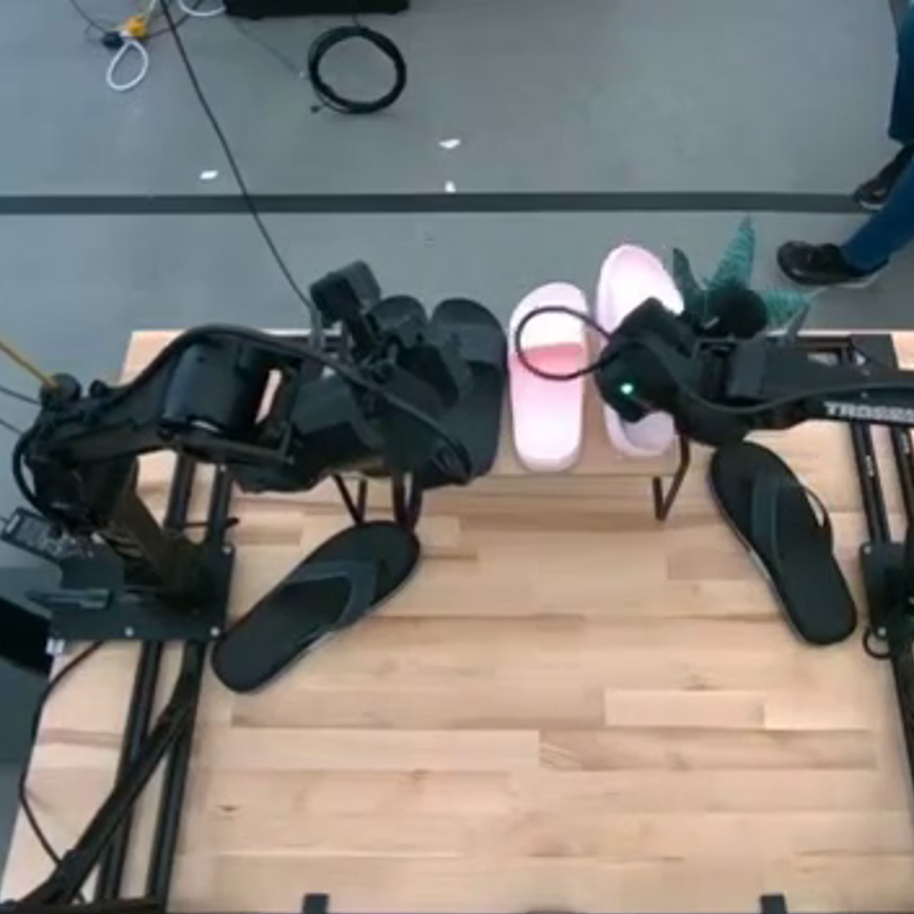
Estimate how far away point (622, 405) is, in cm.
89.2
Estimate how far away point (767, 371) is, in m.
0.711
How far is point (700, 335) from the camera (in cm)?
85.8
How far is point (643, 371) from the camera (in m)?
0.736
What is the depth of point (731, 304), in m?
0.822
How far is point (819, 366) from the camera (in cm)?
70.9
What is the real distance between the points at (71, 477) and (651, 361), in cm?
47.6
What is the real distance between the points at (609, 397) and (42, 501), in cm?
53.2
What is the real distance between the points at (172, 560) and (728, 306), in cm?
64.7
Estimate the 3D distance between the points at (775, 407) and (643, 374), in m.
0.118
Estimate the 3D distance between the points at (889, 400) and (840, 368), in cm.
4.9
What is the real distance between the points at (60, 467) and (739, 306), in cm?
61.4
